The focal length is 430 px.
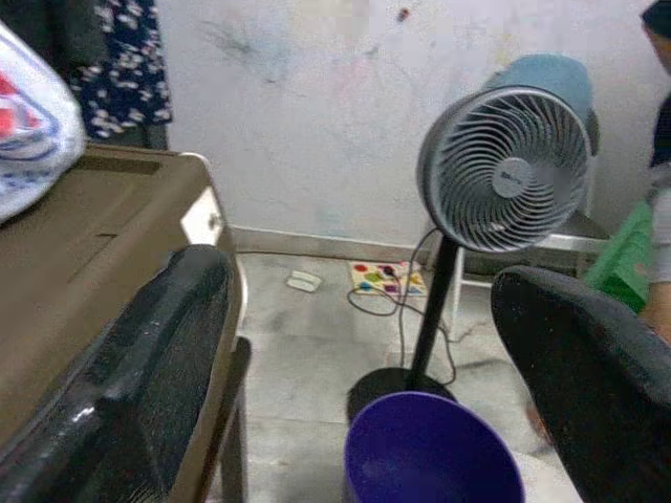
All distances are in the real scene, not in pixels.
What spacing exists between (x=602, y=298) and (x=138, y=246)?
286 millimetres

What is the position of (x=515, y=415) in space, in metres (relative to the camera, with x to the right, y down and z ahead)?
(0.440, 0.408, 1.062)

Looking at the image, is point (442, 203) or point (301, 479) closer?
point (442, 203)

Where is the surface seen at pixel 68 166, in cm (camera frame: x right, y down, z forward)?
(-24.5, -7.8, 38.6)

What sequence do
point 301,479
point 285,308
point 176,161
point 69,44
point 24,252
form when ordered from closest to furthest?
point 24,252 → point 176,161 → point 69,44 → point 301,479 → point 285,308

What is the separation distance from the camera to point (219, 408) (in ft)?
1.646

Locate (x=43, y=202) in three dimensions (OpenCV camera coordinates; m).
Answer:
(-0.246, -0.041, 0.355)

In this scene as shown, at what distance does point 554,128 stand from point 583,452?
0.643 metres

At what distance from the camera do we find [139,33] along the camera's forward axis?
3.303 feet

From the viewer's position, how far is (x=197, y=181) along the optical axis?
0.419 meters

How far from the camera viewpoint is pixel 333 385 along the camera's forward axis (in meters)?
1.082

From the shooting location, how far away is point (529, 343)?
0.088 m

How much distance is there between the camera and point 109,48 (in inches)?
37.33

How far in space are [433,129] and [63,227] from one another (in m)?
0.520

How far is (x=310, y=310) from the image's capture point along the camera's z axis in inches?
51.67

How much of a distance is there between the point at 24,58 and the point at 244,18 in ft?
3.434

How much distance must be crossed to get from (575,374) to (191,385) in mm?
67

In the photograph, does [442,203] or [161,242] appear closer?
[161,242]

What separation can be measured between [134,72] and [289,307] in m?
0.752

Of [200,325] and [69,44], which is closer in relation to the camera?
[200,325]

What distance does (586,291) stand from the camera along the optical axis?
3.08 inches

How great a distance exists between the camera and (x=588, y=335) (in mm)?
69

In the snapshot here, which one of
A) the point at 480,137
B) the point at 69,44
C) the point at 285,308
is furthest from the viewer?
the point at 285,308
